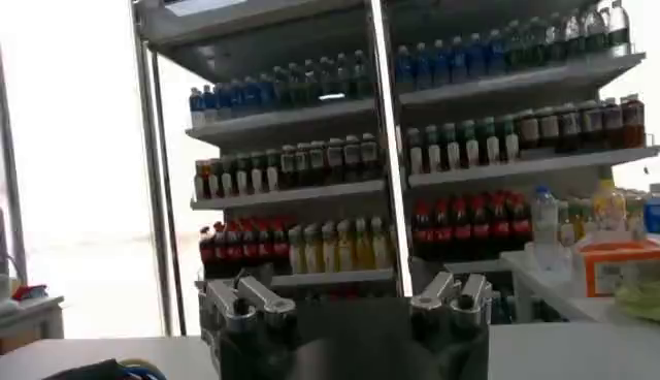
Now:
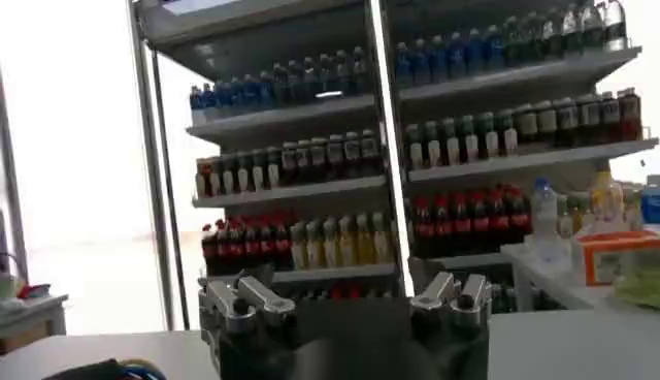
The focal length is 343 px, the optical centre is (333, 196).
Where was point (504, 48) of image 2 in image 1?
[506, 52]
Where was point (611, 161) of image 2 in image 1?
[614, 168]
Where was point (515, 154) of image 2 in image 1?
[516, 160]
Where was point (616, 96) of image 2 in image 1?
[619, 102]
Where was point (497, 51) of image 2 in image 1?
[499, 55]
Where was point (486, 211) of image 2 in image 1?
[486, 217]
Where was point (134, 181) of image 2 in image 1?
[134, 181]
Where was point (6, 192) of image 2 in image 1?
[7, 191]
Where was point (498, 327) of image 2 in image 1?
[497, 337]
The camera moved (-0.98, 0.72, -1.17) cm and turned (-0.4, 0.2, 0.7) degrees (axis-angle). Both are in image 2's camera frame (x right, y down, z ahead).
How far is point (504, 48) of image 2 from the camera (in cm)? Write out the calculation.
In image 1: (506, 52)
Lens distortion: small
Without the rotation = (506, 52) rotated by (0.4, -0.2, -0.7) degrees = (503, 47)
Disparity in x = 503 - 504 = -1 px, too small to triangulate
Depth by eye ~ 135.9 cm
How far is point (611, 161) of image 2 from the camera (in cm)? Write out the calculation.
In image 1: (614, 168)
Lens distortion: small
Without the rotation = (614, 168) rotated by (0.4, -0.2, -0.7) degrees = (612, 162)
Disparity in x = 612 - 611 = 1 px, too small to triangulate
Depth by eye ~ 152.5 cm
